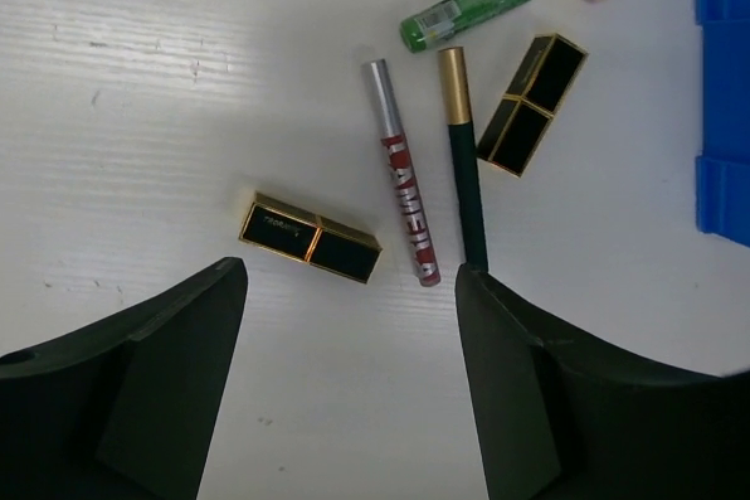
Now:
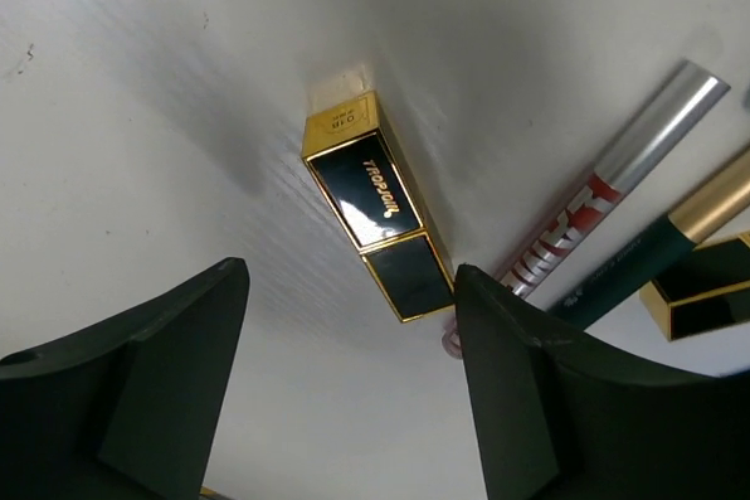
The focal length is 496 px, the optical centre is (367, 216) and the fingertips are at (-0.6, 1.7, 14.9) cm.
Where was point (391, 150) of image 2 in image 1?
[270, 205]
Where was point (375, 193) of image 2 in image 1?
[281, 229]
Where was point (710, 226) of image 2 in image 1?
[464, 109]
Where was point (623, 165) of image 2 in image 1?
[384, 124]
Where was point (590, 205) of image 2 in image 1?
[392, 152]
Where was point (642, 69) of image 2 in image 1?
[350, 83]
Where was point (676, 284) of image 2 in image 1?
[486, 147]
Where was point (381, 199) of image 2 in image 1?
[286, 229]
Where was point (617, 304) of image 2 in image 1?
[475, 182]
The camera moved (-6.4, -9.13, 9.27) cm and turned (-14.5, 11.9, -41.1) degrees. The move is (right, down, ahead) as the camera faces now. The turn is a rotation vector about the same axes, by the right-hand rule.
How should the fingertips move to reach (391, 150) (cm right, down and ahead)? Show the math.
Match in image 1: (270, 205)
Lens distortion: small
Without the rotation = (270, 205) rotated by (14.5, -11.9, 41.1) degrees = (239, -26)
Shift in y = -26 - 150 = -176 px
Pixels from centre = -26 - 216 = -242 px
Depth = (focal length · move down - pixels from centre · move ahead) / shift = (496 · (-9.13) - (-242) · 9.27) / (-176) = (-4528.48 - (-2243.34)) / (-176) = -2285.14 / (-176) = 13.0 cm
Right of the camera = (x - centre x) · depth / focal length = (391 - 367) · 13.0 / 496 = 0.6 cm
Down from the camera = (y - centre y) · depth / focal length = (150 - 216) · 13.0 / 496 = -1.7 cm
From the fingertips = (right, down, depth) - fingertips = (0.6, -1.7, 13.0) - (-0.6, 1.7, 14.9) = (1.2, -3.4, -1.9) cm
Between the fingers? no
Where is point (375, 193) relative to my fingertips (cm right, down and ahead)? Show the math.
Match in image 1: (281, 229)
Lens distortion: small
Without the rotation = (281, 229) rotated by (14.5, -11.9, 41.1) degrees = (232, 4)
Shift in y = 4 - 193 = -189 px
Pixels from centre = 4 - 216 = -212 px
Depth = (focal length · move down - pixels from centre · move ahead) / shift = (496 · (-9.13) - (-212) · 9.27) / (-189) = (-4528.48 - (-1965.24)) / (-189) = -2563.24 / (-189) = 13.6 cm
Right of the camera = (x - centre x) · depth / focal length = (375 - 367) · 13.6 / 496 = 0.2 cm
Down from the camera = (y - centre y) · depth / focal length = (193 - 216) · 13.6 / 496 = -0.6 cm
From the fingertips = (right, down, depth) - fingertips = (0.2, -0.6, 13.6) - (-0.6, 1.7, 14.9) = (0.8, -2.3, -1.3) cm
Between the fingers? no
